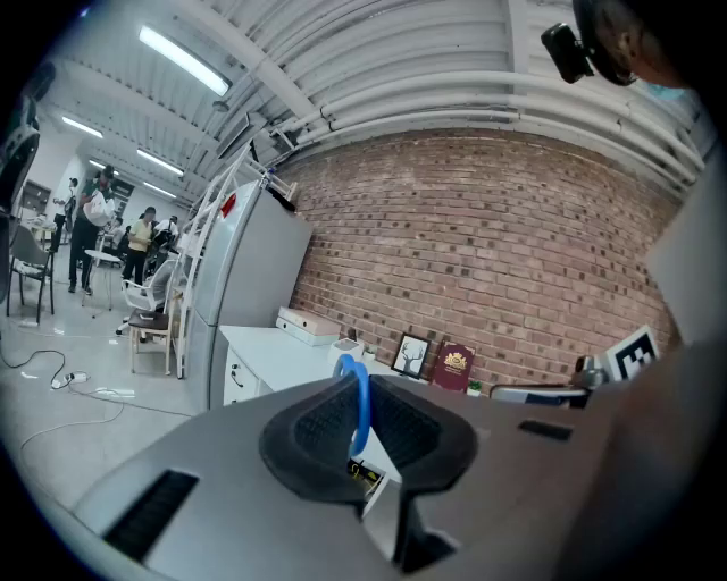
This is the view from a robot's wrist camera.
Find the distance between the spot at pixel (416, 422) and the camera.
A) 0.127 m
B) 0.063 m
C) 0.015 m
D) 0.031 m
B
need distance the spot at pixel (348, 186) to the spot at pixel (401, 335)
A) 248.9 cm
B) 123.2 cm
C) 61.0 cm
B
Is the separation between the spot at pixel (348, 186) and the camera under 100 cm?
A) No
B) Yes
A
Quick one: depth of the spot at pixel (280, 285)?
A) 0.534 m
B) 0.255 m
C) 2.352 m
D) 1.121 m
D
